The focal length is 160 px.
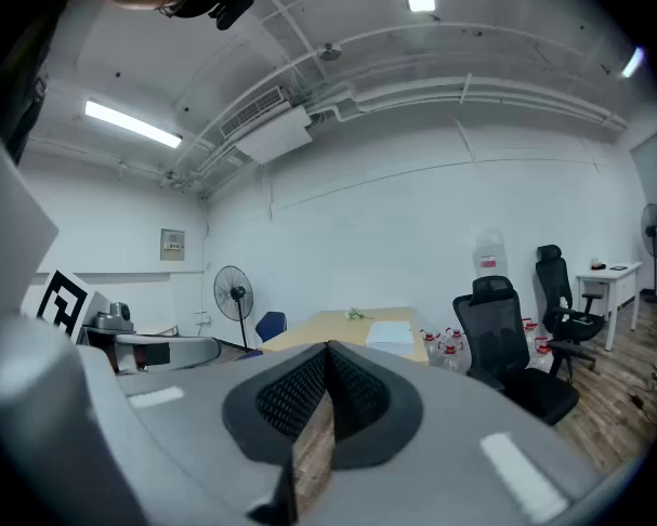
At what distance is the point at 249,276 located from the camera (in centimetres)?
277.2

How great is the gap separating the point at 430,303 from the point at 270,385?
2.01m

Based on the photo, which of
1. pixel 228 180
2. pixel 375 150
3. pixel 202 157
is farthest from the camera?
pixel 228 180

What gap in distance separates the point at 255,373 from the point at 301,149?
307.0 cm

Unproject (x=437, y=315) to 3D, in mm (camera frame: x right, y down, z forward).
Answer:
(1229, 592, 1605)

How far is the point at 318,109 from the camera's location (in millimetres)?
1571

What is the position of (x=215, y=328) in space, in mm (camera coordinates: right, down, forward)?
(-2653, 1552, 3285)

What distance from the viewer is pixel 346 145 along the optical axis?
209.4 centimetres

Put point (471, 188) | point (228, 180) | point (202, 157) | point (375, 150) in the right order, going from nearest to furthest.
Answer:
point (471, 188) < point (375, 150) < point (202, 157) < point (228, 180)

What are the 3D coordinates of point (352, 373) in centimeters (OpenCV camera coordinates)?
(1.3, 6.1, 8.0)

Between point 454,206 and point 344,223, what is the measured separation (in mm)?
1338

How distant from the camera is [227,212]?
3123 mm

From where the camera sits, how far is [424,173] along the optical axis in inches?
66.01

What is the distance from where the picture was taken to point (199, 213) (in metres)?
3.40

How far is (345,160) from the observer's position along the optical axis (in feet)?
6.88

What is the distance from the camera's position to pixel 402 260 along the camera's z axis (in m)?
1.79

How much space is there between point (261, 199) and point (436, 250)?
281.9cm

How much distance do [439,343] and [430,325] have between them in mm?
262

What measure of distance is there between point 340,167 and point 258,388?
251.7 centimetres

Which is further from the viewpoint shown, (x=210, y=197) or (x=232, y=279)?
(x=210, y=197)

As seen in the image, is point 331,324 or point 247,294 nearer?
point 331,324

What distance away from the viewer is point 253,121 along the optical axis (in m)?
1.63

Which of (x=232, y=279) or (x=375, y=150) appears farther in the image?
(x=232, y=279)
